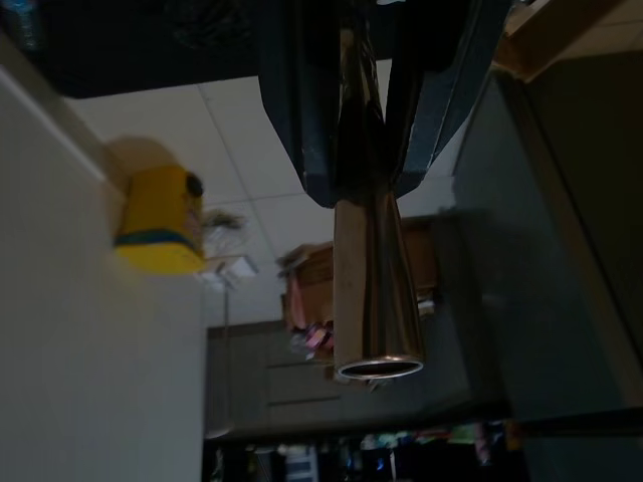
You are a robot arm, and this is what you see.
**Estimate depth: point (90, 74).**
Depth: 91.9 cm.

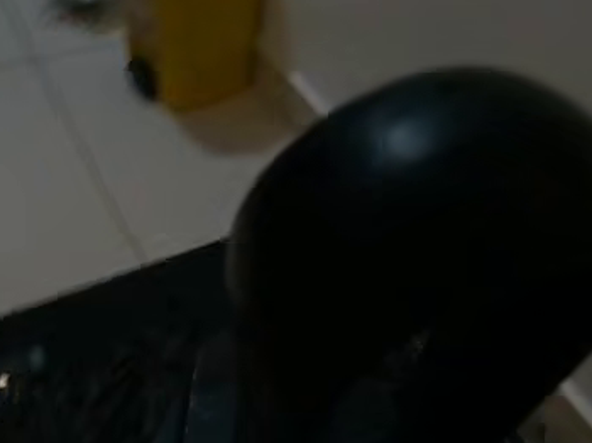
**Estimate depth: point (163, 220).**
Depth: 101.4 cm.

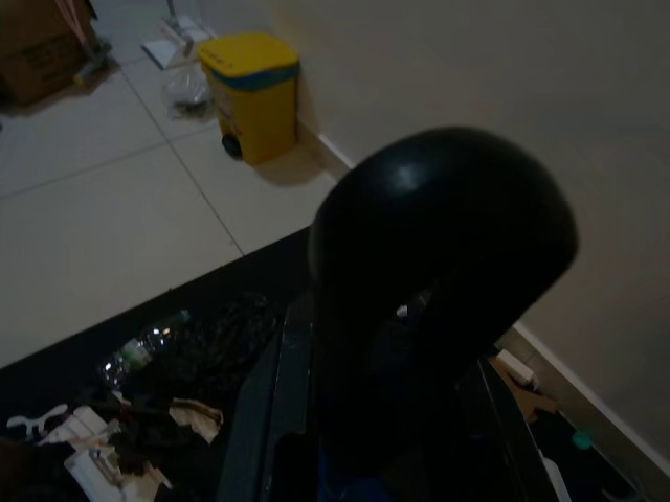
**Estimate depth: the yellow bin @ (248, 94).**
Depth: 105.1 cm.

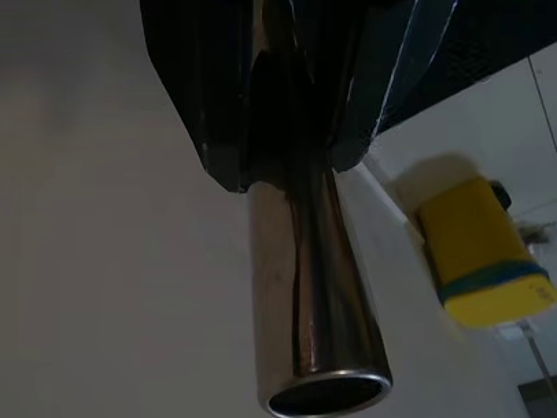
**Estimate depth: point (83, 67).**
Depth: 42.3 cm.

